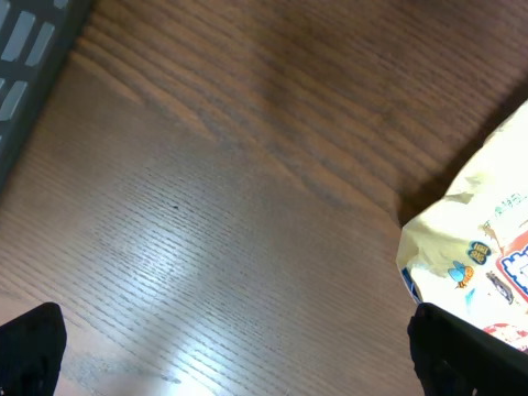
Input: i need the depth for the snack bag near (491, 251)
Give it in centimeters. A rough figure will do. Format: JSON
Output: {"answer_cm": 22}
Input: Tell me the sideways offset of the snack bag relative to the end effector. Give it in centimeters. A rough figure will do. Format: JSON Use signs: + is right.
Output: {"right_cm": 16}
